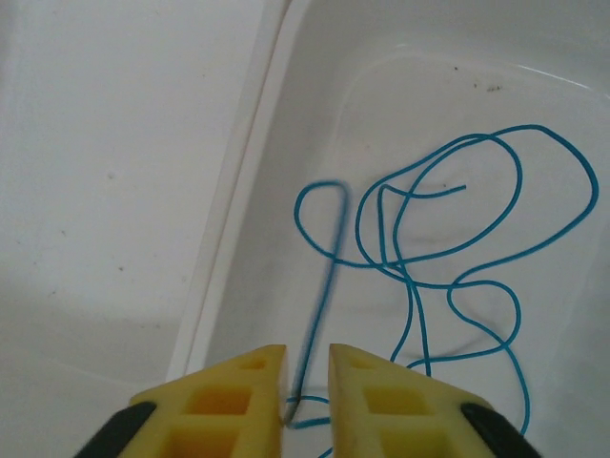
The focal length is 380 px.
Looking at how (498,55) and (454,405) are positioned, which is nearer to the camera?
(454,405)

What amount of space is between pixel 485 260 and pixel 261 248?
0.336 feet

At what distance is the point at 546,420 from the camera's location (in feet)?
0.554

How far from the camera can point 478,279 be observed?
0.172 meters

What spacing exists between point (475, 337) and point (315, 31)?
14.8 cm

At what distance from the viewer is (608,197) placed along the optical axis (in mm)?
161

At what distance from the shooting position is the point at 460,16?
143 mm

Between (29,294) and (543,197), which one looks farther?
(29,294)

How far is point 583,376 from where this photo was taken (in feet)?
0.522

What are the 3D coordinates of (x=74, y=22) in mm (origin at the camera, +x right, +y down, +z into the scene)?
(-113, -102, 183)

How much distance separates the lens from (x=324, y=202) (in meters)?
0.176

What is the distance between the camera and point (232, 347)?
0.511ft

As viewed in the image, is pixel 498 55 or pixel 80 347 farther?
pixel 80 347

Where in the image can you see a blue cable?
[419, 239]

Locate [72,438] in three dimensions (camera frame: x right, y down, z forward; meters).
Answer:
(-0.104, 0.095, 0.168)

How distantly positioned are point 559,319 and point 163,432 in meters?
0.178

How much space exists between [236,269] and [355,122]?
0.292 feet

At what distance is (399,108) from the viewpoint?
0.169 meters
